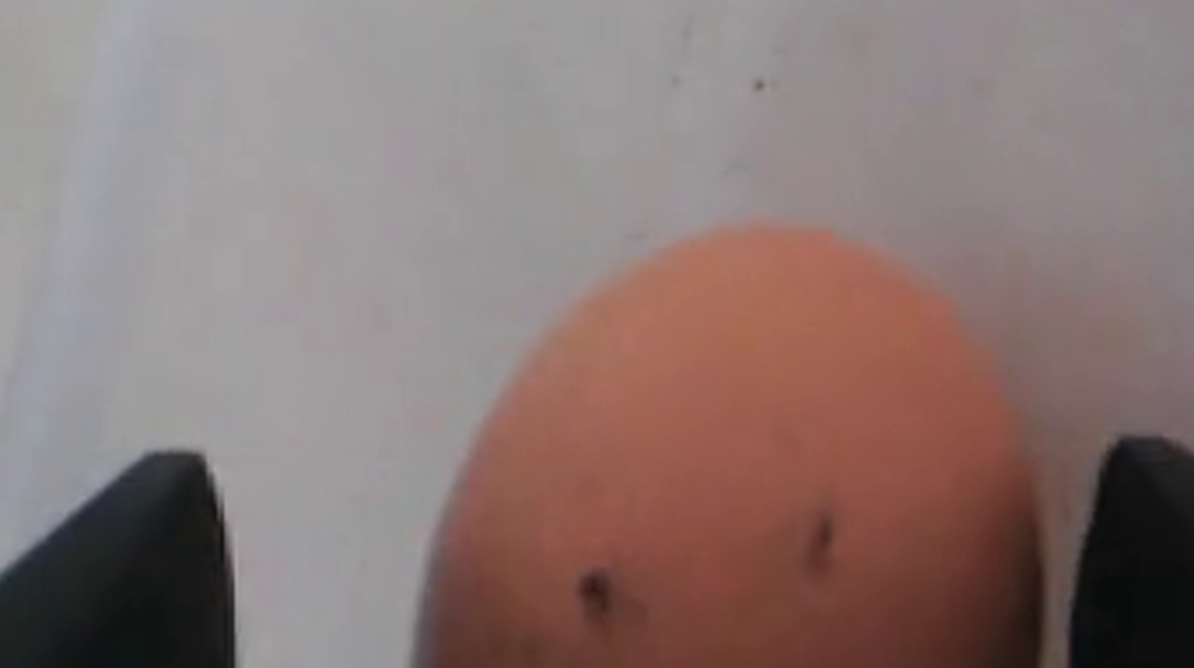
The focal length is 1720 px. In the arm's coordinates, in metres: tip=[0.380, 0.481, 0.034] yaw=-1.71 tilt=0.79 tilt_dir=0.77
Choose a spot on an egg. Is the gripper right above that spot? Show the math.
Egg: at (726, 610)
Where the gripper would land: (658, 567)
Error right in the picture ≈ 0.017 m
Error up in the picture ≈ 0.001 m
Picture right, in the arm's axes = (cos(yaw), sin(yaw)) = (cos(-1.71), sin(-1.71)) = (-0.139, -0.990)
Picture up, in the arm's axes = (-sin(yaw), cos(yaw)) = (0.990, -0.139)
Move = error right × picture right + error up × picture up = 0.017 × (-0.139, -0.990) + 0.001 × (0.990, -0.139) = (-0.001, -0.017) m
New position = tip + move = (0.380, 0.481) + (-0.001, -0.017) = (0.379, 0.464) m
Distance to move = √((-0.001)² + (-0.017)²) = 0.017 m
Lined up (within 0.02 m)? 0.017 < 0.02, so yes
